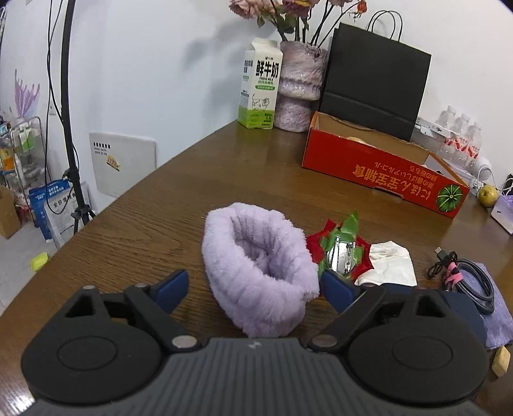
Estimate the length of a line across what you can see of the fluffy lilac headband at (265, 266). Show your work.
Actual span ≈ 6.7 cm
Edges: (210, 286), (309, 252)
Span in pixels = √((309 − 210)² + (286 − 252)²) = 105 px
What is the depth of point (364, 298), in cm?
8.6
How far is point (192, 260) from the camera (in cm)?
19.8
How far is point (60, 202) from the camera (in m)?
1.035
